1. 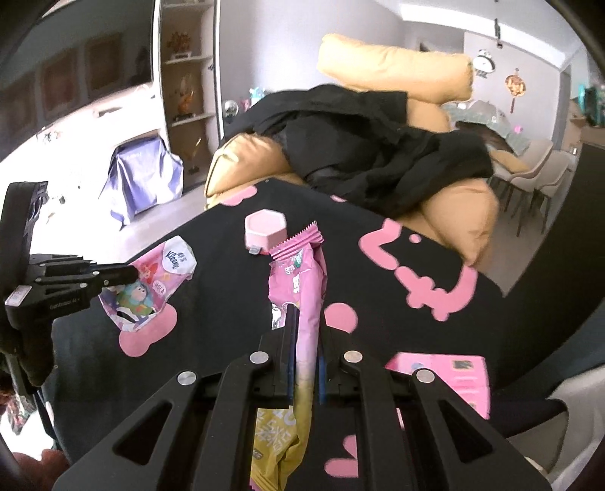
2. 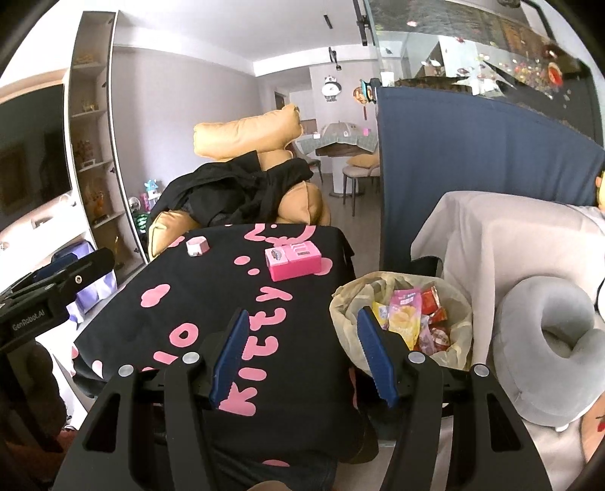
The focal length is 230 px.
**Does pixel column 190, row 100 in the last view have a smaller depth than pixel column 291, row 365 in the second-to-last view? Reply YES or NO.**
NO

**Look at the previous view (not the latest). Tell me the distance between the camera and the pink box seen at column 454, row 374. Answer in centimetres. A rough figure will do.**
17

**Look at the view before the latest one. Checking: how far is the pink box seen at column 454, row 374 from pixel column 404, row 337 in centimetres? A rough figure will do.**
9

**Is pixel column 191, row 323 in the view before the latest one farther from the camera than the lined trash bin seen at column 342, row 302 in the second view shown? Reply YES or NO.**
NO

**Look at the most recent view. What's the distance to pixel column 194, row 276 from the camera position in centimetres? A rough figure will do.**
52

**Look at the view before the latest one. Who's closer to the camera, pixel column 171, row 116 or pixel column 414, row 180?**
pixel column 414, row 180

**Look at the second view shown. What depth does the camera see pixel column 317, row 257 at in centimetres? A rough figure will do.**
49

